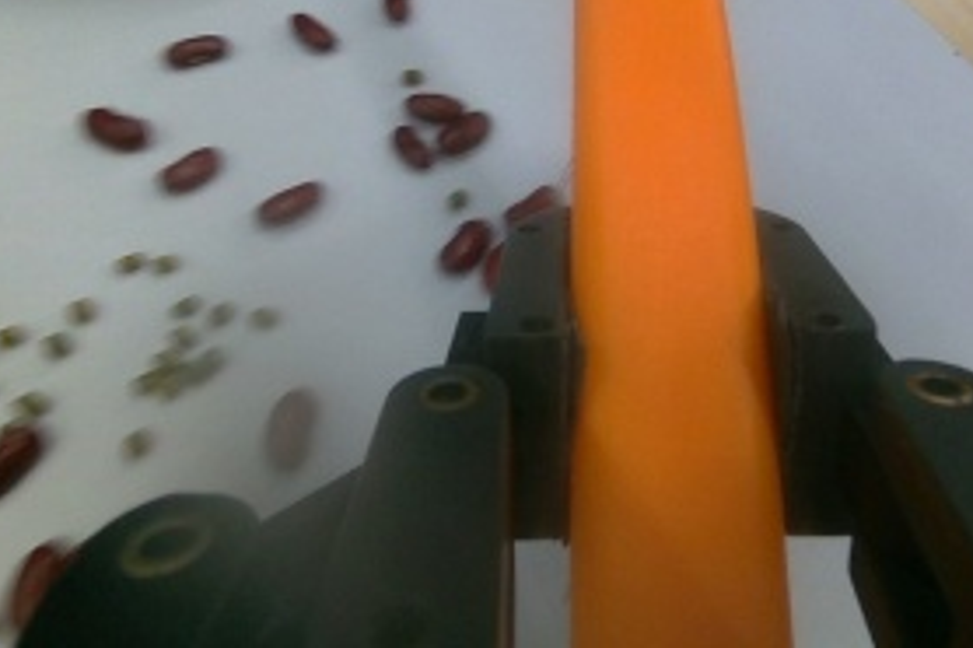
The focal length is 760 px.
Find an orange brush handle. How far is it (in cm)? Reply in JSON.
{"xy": [673, 513], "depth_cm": 7.4}
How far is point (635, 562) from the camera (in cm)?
7.3
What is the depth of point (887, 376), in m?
0.071
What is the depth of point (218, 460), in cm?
14.9
